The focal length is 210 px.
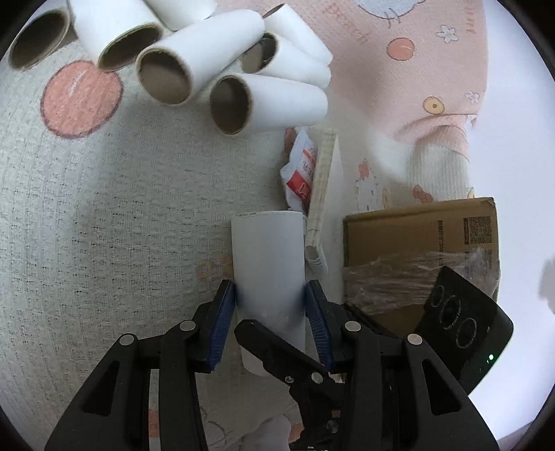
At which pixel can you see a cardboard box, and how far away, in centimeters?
(420, 250), 19.1 centimeters

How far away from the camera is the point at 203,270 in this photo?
121mm

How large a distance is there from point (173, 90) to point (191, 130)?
0.03m

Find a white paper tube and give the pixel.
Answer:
(267, 256)

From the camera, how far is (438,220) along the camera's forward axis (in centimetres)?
17.7

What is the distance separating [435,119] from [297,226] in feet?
1.82

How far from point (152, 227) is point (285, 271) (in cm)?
7.4

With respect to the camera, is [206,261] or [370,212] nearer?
[206,261]

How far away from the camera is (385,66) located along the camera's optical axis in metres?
0.28

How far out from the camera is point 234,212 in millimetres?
141

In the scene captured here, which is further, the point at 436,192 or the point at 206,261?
the point at 436,192

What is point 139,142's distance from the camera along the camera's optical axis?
0.09 m

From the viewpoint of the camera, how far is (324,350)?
71mm

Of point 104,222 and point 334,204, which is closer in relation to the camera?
point 104,222

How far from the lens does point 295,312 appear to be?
0.372 ft

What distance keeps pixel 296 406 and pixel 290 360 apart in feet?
0.54

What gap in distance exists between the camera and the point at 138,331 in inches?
3.44

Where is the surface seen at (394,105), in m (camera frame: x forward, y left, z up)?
(0.373, -0.277, 0.288)

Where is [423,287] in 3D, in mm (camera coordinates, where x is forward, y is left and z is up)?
(184, -161, -61)
